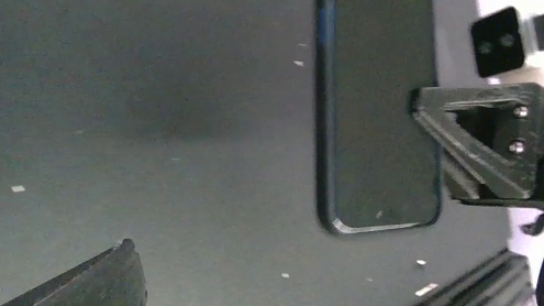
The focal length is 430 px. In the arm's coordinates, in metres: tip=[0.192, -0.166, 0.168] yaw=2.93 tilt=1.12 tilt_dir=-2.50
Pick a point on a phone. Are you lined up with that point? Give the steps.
Phone: at (377, 160)
Going straight down, the gripper lands at: (51, 259)
Error right in the image ≈ 0.088 m
Error up in the image ≈ 0.047 m
Image right, in the arm's axes = (cos(yaw), sin(yaw)) = (cos(2.93), sin(2.93)) = (-0.978, 0.210)
Image up, in the arm's axes = (-sin(yaw), cos(yaw)) = (-0.210, -0.978)
Move = error right × image right + error up × image up = 0.088 × (-0.978, 0.210) + 0.047 × (-0.210, -0.978) = (-0.096, -0.027) m
Goal = tip + move = (0.192, -0.166) + (-0.096, -0.027) = (0.096, -0.193) m
Distance to move = √((-0.096)² + (-0.027)²) = 0.100 m
Lined up (within 0.02 m)? 0.100 ≥ 0.02, so no
